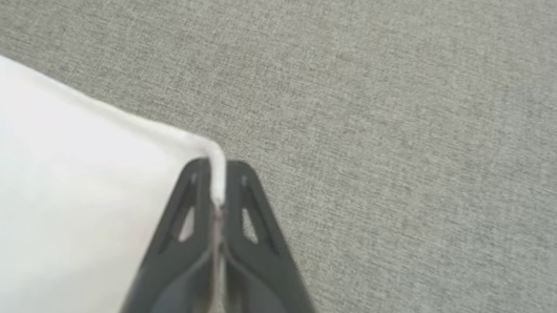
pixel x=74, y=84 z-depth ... 18.3 cm.
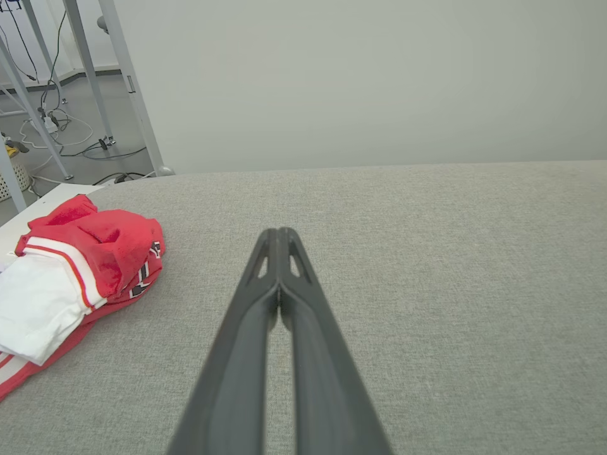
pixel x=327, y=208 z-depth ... 36.7 cm.
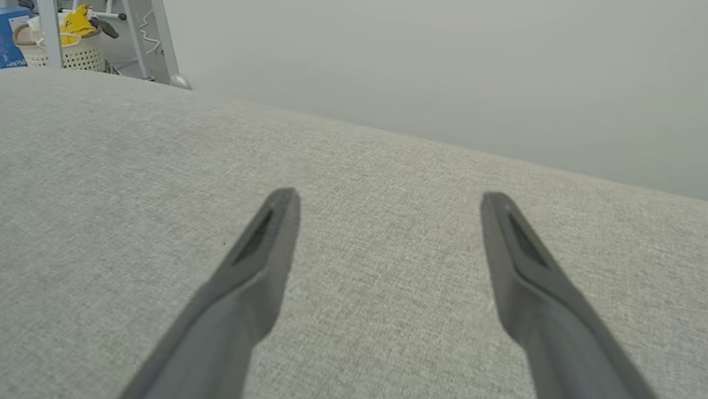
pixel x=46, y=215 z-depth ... 24.8 cm.
